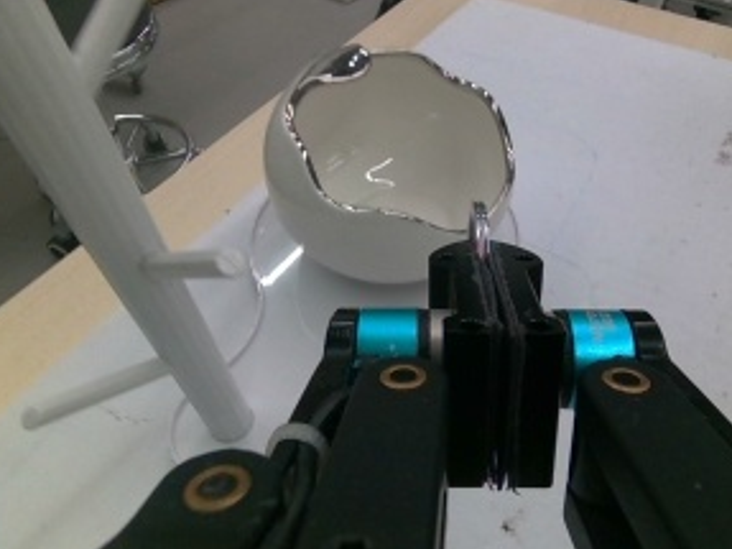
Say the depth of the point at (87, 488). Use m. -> 0.27 meters
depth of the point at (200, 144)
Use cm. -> 147 centimeters
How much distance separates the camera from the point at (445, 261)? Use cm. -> 11 centimeters
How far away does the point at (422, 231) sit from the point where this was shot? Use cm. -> 26 centimeters
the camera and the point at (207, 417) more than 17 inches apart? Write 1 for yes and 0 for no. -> 0
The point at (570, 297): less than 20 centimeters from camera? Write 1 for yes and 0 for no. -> 0
